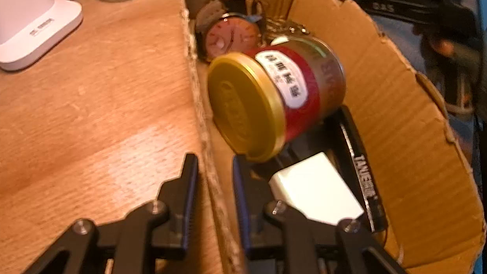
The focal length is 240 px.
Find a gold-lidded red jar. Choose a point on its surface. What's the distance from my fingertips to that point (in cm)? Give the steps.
Where the fingertips would meet: pixel (211, 165), depth ≈ 13.1 cm
Gold-lidded red jar: pixel (267, 94), depth ≈ 9.8 cm
Forward = object depth - fingertip depth = 9.8 - 13.1 = -3.3 cm
Right of the fingertips ≈ 2.3 cm
Down from the fingertips ≈ -3.8 cm
Total distance = sqrt(forward^2 + right^2 + down^2) = sqrt((-3.3)^2 + 2.3^2 + (-3.8)^2) = 5.5 cm
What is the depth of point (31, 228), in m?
0.09
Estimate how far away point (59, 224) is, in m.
0.10
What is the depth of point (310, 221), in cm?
7.5
